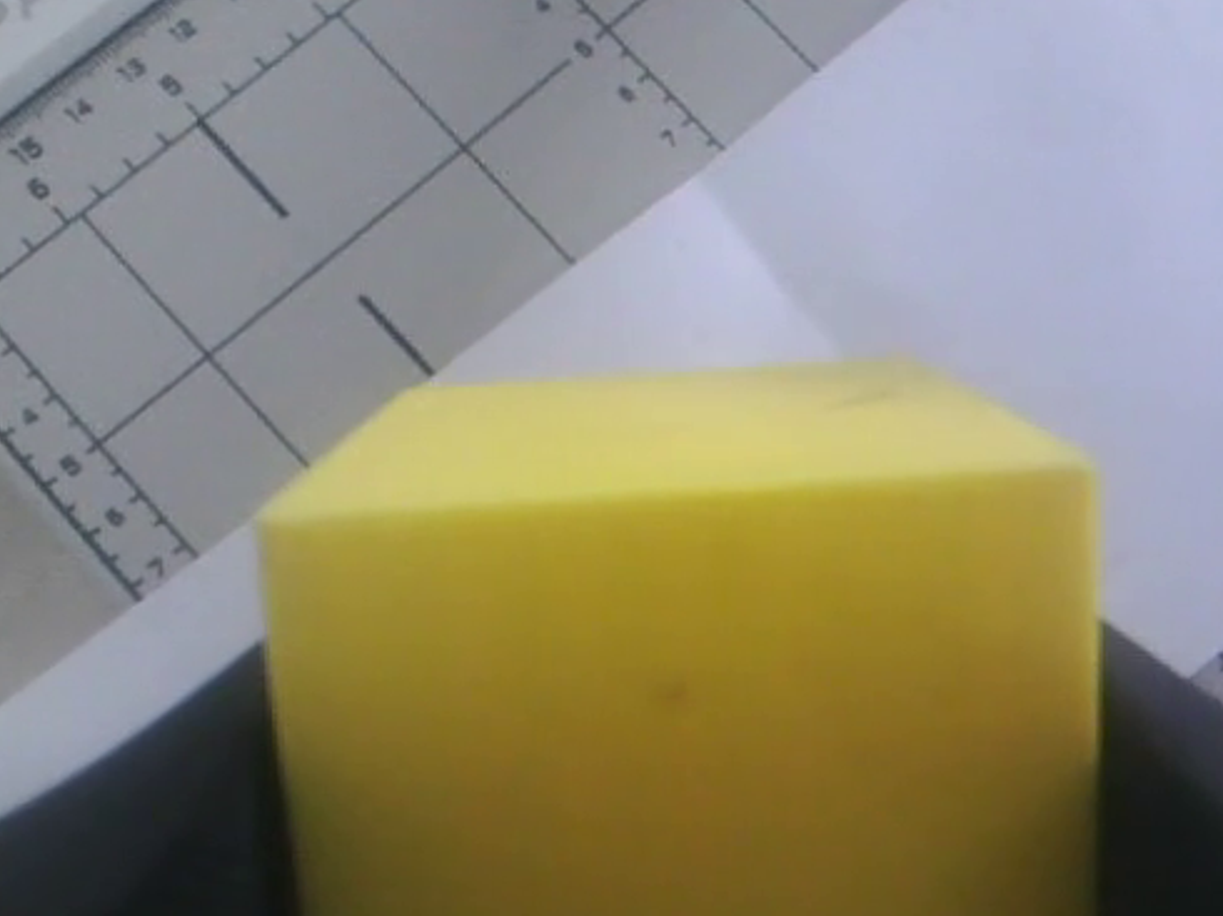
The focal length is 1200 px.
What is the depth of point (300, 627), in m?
0.088
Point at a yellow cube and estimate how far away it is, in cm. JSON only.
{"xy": [682, 682], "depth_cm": 8.9}
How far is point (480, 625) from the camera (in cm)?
8.8
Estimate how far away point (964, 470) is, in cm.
9.1
